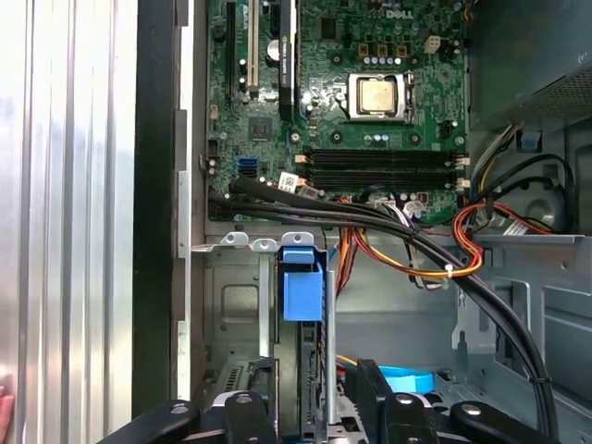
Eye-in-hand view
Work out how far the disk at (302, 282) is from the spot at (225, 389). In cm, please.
14.0
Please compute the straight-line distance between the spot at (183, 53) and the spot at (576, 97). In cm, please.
28.6
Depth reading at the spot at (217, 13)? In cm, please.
34.3
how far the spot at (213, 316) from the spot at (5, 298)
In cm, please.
19.7
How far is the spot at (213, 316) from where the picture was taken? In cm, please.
34.7
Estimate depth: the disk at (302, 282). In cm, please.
19.8
